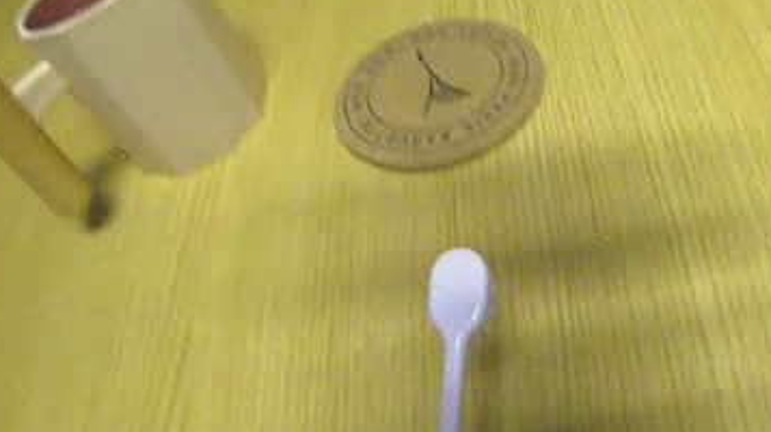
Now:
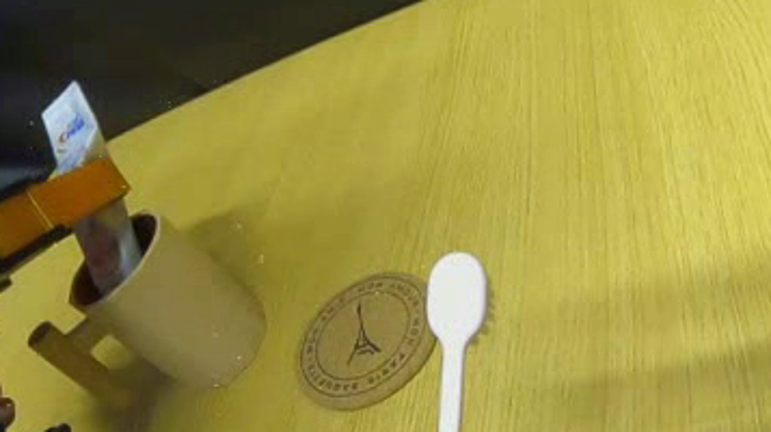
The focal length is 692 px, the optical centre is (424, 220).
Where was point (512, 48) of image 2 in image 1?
out of view
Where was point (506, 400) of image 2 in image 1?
[671, 129]
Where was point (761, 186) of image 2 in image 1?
out of view
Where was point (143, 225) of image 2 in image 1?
out of view
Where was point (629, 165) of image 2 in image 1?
out of view
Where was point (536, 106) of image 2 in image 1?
out of view
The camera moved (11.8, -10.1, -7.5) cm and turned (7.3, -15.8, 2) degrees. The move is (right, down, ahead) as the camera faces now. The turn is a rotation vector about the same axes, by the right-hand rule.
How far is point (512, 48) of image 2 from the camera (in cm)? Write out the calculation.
In image 1: out of view, so can't triangulate
Estimated depth ≈ 49.9 cm
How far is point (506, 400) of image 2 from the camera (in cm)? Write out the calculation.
In image 1: (671, 129)
Lens distortion: too large to triangulate
Estimated depth ≈ 28.5 cm
